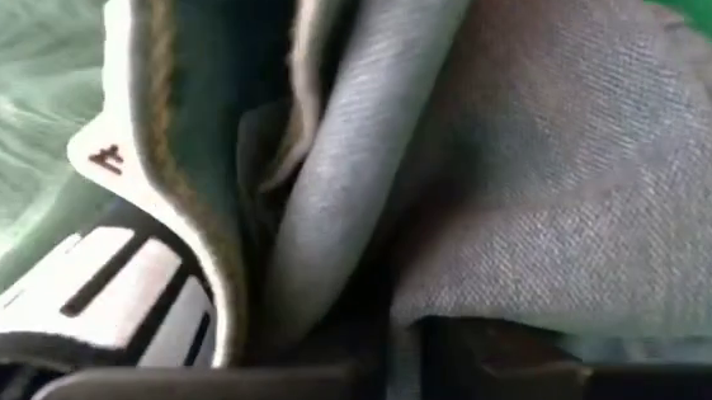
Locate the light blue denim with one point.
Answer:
[334,259]

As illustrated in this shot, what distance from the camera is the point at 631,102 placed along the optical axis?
0.081 m

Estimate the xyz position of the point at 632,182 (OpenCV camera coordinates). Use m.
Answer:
(0.053, -0.003, 0.078)

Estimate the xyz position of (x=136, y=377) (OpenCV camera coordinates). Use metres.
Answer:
(-0.018, 0.015, 0.034)

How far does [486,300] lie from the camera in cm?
7.3

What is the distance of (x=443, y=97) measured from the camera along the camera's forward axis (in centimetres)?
8.9

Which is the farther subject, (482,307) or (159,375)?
(482,307)

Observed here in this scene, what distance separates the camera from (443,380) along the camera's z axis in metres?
0.078

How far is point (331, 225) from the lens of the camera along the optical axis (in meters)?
0.074

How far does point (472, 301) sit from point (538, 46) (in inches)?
2.14

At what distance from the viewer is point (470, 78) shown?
8.8cm

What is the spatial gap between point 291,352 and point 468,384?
3.0 centimetres

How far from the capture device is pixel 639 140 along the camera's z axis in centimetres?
8.0

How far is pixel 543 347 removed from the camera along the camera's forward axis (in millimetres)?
61

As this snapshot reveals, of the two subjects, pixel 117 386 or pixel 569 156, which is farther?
pixel 569 156

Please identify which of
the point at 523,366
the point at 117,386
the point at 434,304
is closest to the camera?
the point at 117,386

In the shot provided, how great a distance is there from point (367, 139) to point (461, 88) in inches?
1.15
